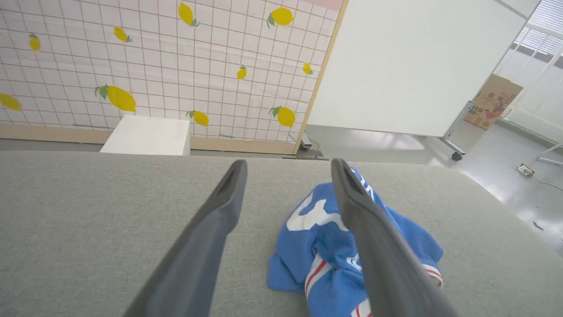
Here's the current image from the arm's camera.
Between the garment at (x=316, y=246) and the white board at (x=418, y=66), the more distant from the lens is the white board.
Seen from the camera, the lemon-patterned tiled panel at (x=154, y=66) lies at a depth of 25.8 inches.
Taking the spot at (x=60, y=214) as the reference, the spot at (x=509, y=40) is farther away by 35.4 inches.
